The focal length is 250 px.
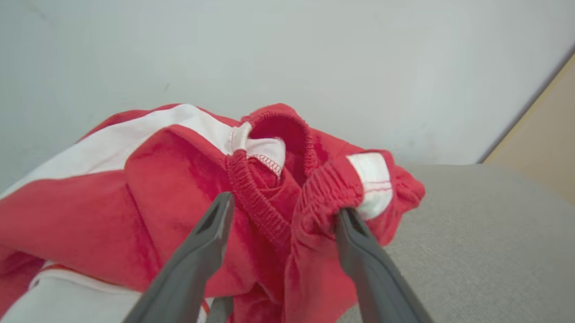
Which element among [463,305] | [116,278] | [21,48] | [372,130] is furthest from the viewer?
[372,130]

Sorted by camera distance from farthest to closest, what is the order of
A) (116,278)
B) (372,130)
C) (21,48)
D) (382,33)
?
(372,130), (382,33), (21,48), (116,278)

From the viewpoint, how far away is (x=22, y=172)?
424mm

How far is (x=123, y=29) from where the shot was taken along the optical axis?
370 mm

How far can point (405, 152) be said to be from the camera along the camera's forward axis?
74.9 centimetres

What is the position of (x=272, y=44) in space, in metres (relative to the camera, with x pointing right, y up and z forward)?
(-0.027, 0.206, 0.456)

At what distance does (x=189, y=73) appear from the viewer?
436mm

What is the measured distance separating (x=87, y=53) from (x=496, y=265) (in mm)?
593

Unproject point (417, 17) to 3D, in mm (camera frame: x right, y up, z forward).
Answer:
(259, 289, 517)

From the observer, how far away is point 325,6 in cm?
44.9

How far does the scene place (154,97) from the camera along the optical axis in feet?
1.43

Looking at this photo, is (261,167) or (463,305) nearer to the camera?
(261,167)

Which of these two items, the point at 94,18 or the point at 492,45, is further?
the point at 492,45

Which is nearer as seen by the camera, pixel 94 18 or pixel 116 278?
pixel 116 278

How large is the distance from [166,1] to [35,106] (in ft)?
0.88

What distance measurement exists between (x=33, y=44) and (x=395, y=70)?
645 mm

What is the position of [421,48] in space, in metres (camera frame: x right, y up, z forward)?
(0.294, 0.249, 0.565)

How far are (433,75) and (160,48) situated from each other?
1.959ft

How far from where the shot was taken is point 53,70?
0.36 m

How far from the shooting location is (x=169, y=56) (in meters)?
0.41

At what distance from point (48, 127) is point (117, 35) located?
0.661 ft

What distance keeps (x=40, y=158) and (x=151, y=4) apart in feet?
1.10

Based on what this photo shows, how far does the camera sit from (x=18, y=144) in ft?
1.31
